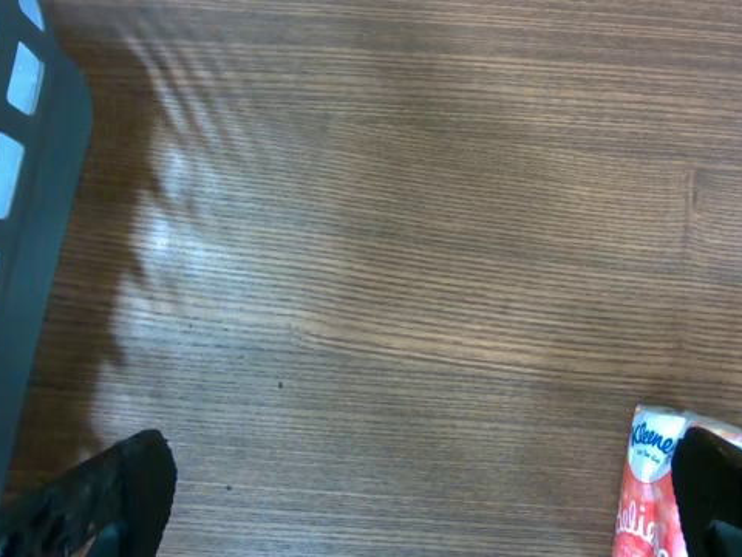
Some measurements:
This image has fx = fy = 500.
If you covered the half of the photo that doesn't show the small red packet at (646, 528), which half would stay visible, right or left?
Right
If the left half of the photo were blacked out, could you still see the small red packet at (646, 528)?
Yes
